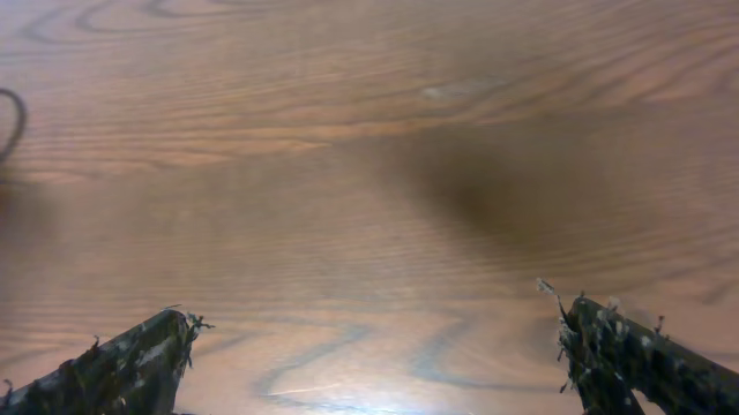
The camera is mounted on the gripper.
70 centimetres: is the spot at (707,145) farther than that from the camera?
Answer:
no
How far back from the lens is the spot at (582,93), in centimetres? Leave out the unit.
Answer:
35.0
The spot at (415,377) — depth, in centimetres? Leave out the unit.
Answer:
30.0
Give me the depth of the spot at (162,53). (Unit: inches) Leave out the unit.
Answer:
18.4
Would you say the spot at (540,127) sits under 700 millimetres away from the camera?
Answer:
yes
